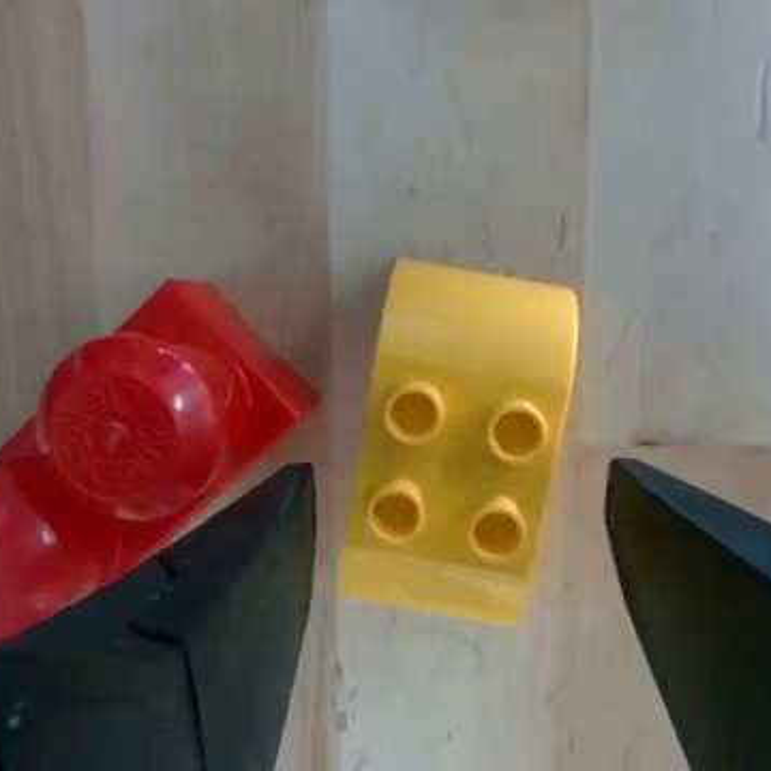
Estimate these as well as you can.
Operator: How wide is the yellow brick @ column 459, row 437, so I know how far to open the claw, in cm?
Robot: 3.0 cm
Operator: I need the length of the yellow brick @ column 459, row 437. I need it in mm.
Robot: 59 mm
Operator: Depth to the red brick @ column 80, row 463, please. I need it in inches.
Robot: 3.8 in
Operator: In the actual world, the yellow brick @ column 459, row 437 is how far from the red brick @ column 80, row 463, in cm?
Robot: 5.5 cm
